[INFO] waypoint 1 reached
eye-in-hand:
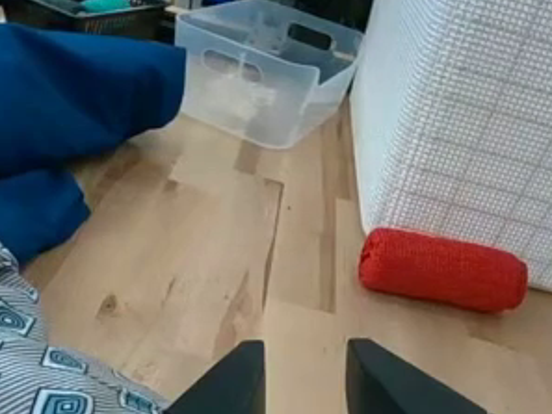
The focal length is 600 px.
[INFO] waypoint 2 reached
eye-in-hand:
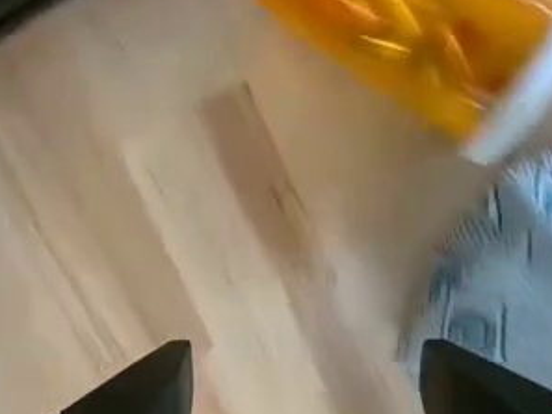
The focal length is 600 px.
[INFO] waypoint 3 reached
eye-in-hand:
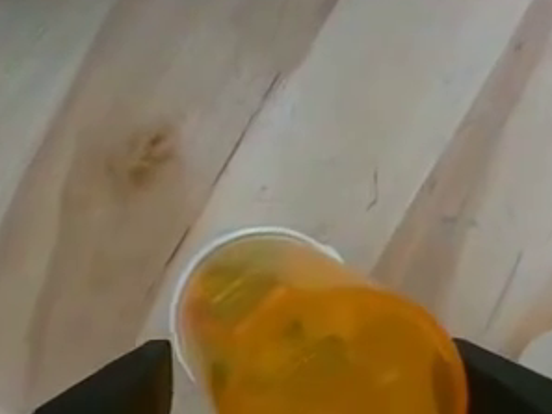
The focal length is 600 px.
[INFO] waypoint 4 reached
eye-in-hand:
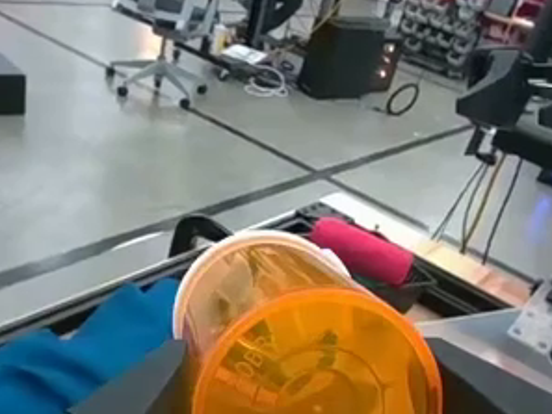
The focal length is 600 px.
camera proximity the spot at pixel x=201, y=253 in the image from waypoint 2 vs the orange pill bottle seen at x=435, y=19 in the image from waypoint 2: orange pill bottle seen at x=435, y=19 in the image from waypoint 2
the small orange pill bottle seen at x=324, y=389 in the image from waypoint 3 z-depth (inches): 3.3
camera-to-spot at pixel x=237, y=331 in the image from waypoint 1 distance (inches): 13.0
